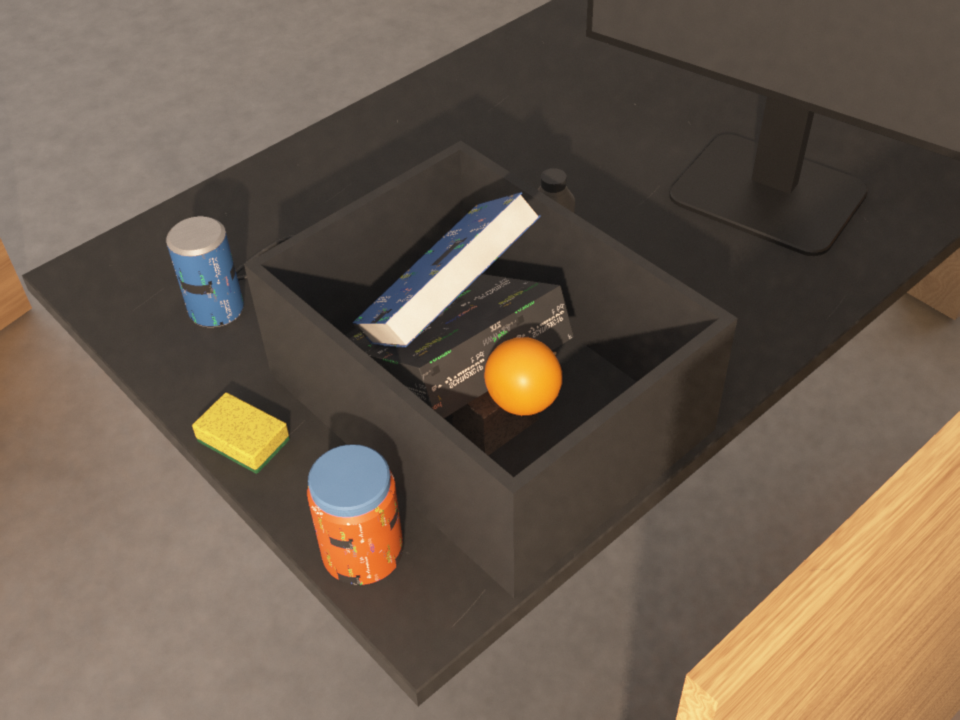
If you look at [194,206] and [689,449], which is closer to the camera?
[689,449]

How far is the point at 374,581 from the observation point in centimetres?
108.4

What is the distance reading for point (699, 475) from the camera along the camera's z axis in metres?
2.241

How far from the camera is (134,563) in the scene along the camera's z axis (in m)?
2.137

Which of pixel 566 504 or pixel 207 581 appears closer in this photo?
pixel 566 504

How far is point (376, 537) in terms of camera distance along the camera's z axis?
103.6 centimetres

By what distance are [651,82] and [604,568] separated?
917 mm

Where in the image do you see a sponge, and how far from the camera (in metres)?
[241,432], 1.186 metres

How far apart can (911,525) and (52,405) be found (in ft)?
6.950

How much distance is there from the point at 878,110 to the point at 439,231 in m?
0.527

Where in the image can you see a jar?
(355, 514)

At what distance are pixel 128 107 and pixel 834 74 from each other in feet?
7.742

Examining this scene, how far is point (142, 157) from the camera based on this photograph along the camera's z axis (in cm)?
300.1

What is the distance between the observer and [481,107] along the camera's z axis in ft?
5.322

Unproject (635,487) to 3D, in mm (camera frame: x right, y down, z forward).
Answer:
(158, 129, 1138)

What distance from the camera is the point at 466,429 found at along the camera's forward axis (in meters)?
1.186

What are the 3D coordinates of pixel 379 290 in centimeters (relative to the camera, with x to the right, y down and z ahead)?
(-11.8, -8.1, 131.4)

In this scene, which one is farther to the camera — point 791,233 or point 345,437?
point 791,233

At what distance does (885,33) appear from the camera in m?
1.232
